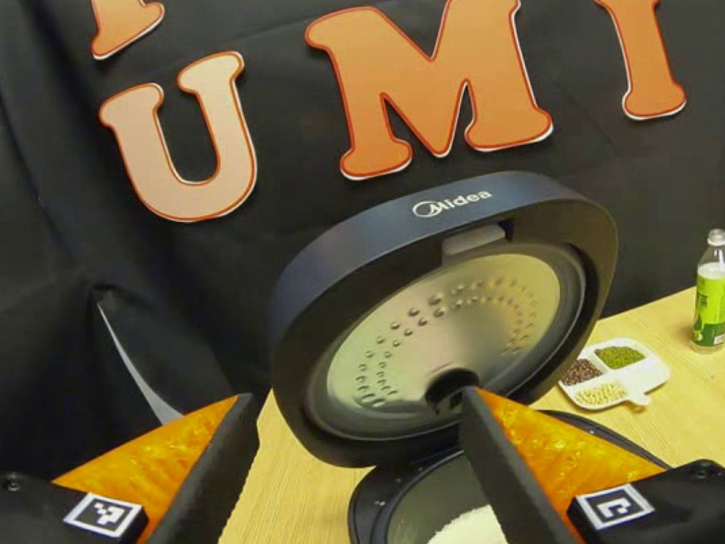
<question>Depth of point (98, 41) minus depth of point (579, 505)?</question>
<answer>54.3cm</answer>
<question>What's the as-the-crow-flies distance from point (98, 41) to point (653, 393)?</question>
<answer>116.5cm</answer>
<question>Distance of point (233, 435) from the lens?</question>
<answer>12.3cm</answer>
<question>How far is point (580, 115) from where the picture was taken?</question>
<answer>59.2cm</answer>
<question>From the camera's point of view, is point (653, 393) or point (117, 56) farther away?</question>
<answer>point (117, 56)</answer>
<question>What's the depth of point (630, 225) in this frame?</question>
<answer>67.4cm</answer>
